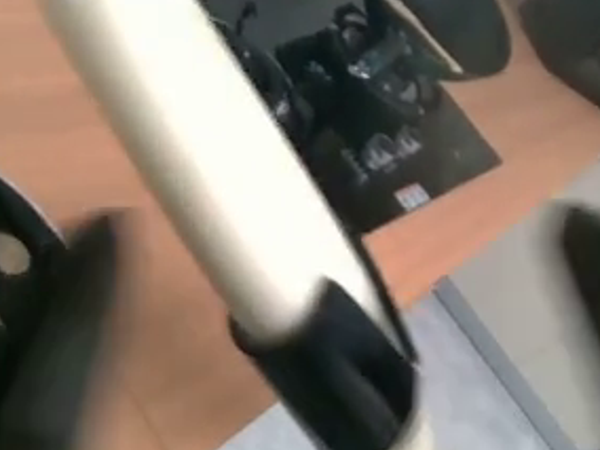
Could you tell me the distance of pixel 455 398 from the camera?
2.064 m

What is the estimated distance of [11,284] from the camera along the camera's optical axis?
10.16 inches

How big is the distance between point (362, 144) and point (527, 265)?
1.295m

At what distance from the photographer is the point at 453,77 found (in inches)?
37.67

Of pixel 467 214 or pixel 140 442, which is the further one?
pixel 467 214

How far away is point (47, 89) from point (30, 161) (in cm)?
9.7

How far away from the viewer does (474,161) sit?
105.4 centimetres

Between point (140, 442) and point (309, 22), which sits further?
point (309, 22)

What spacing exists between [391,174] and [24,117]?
0.459m

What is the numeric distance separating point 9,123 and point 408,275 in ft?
1.467

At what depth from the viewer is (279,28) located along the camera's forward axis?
3.157 ft

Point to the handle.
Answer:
(189,102)

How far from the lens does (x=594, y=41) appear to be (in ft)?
5.034

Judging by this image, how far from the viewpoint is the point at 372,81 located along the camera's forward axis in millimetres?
882

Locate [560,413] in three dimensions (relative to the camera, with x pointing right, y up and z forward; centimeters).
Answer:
(79.4, -57.0, 205.0)

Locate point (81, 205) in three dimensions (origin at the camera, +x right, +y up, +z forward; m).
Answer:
(-0.184, 0.016, 0.576)

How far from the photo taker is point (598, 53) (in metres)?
1.552
